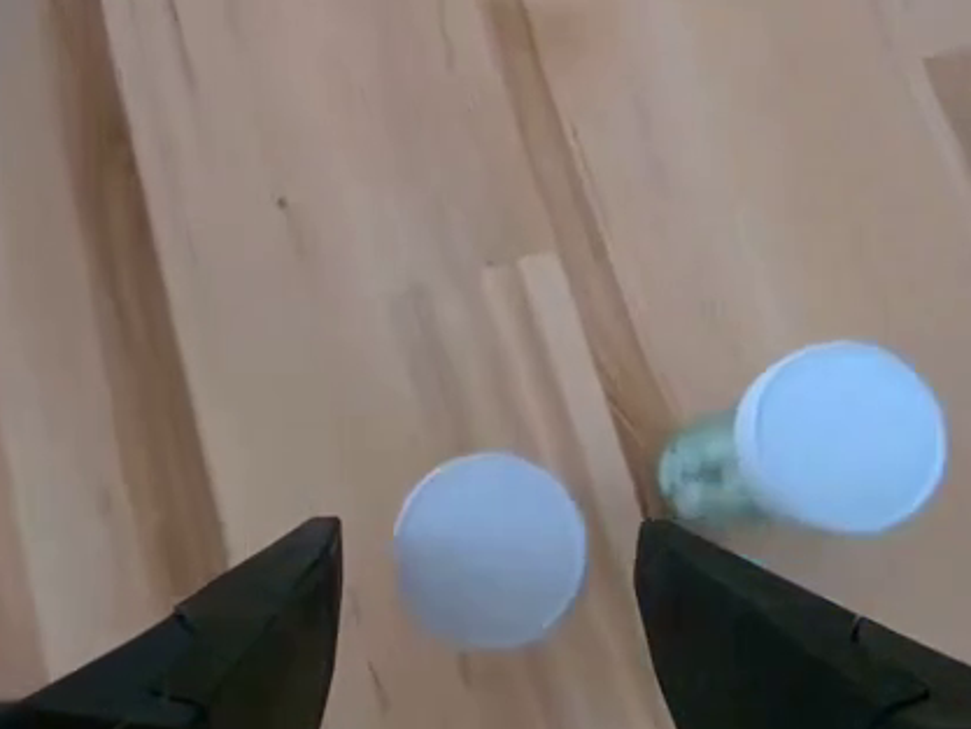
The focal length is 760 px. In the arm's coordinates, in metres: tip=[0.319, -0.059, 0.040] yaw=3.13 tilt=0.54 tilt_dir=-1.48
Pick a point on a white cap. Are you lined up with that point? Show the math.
White cap: at (490, 527)
Spot straight below the gripper: (505, 556)
Offset right in the image ≈ -0.002 m
Offset up in the image ≈ 0.004 m
Image right, in the arm's axes = (cos(yaw), sin(yaw)) = (cos(3.13), sin(3.13)) = (-1.000, 0.012)
Image up, in the arm's axes = (-sin(yaw), cos(yaw)) = (-0.012, -1.000)
Move = offset right × image right + offset up × image up = -0.002 × (-1.000, 0.012) + 0.004 × (-0.012, -1.000) = (0.002, -0.004) m
New position = tip + move = (0.319, -0.059) + (0.002, -0.004) = (0.321, -0.063) m
Distance to move = √(0.002² + (-0.004)²) = 0.004 m
Lined up (within 0.02 m)? 0.004 < 0.02, so yes
